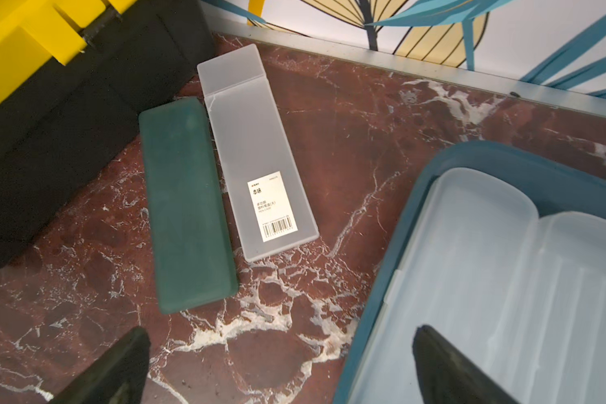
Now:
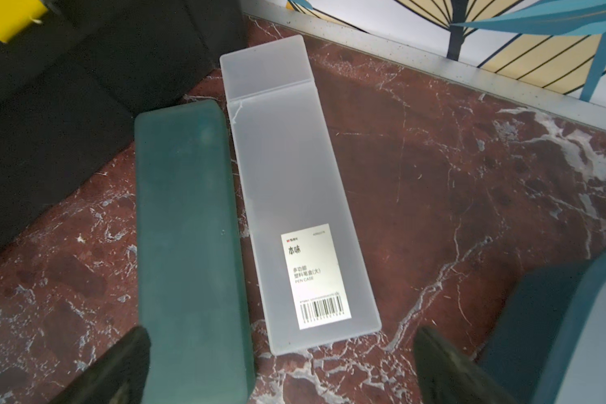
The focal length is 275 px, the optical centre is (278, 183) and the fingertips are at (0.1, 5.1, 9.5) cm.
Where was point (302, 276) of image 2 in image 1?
[263, 208]
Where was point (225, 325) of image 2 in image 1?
[212, 246]
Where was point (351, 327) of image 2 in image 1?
[298, 237]
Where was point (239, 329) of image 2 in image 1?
[222, 248]
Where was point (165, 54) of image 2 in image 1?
[157, 66]
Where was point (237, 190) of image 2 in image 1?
[217, 160]
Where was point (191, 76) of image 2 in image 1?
[177, 82]
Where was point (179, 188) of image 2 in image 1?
[174, 160]
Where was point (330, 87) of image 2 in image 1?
[280, 80]
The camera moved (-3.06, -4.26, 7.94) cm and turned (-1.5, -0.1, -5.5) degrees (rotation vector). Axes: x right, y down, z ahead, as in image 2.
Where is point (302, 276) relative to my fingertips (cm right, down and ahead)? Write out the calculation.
In image 1: (263, 208)
Lens distortion: small
With the camera's turn undone = (263, 208) rotated by (1.5, 0.1, 5.5) degrees = (262, 199)
Disparity in y = 199 - 276 = -77 px
Pixels from centre = 199 - 183 = 16 px
Depth = (focal length * move down - pixels from centre * move ahead) / disparity = (275 * (-4.26) - 16 * 7.94) / (-77) = (-1171.5 - 127.04) / (-77) = -1298.54 / (-77) = 16.9 cm
Right of the camera ≈ 1.5 cm
Down from the camera ≈ 5.4 cm
From the fingertips = (right, down, depth) - fingertips = (1.5, 5.4, 16.9) - (0.1, 5.1, 9.5) = (1.4, 0.3, 7.4) cm
Between the fingers? no
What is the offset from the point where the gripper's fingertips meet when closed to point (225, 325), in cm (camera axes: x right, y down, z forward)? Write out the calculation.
In image 1: (212, 246)
Lens distortion: small
With the camera's turn undone = (212, 246) rotated by (1.5, 0.1, 5.5) degrees = (207, 232)
Disparity in y = 232 - 325 = -93 px
Pixels from centre = 232 - 183 = 49 px
Depth = (focal length * move down - pixels from centre * move ahead) / disparity = (275 * (-4.26) - 49 * 7.94) / (-93) = (-1171.5 - 389.06) / (-93) = -1560.56 / (-93) = 16.8 cm
Right of the camera ≈ -3.3 cm
Down from the camera ≈ 8.1 cm
From the fingertips = (right, down, depth) - fingertips = (-3.3, 8.1, 16.8) - (0.1, 5.1, 9.5) = (-3.4, 3.0, 7.3) cm
Between the fingers? no
